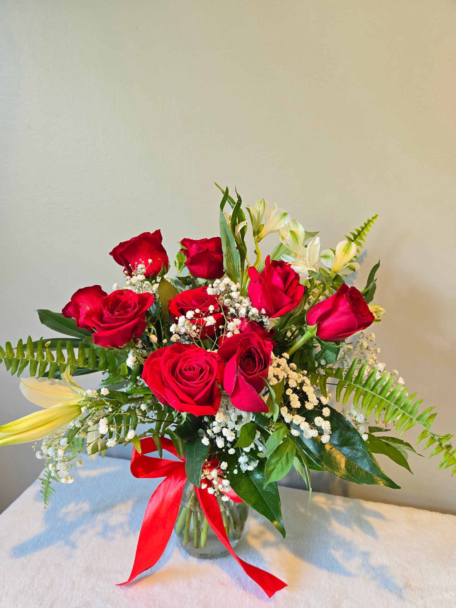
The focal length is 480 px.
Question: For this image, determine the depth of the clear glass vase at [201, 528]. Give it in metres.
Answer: 0.615 m

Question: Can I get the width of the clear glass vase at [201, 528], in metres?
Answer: 0.097 m

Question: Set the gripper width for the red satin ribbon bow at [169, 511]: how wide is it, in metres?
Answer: 0.187 m

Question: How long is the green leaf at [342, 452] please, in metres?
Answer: 0.129 m

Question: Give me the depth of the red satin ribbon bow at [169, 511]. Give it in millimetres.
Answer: 590 mm

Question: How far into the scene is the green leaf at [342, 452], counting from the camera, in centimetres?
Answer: 50.8 cm

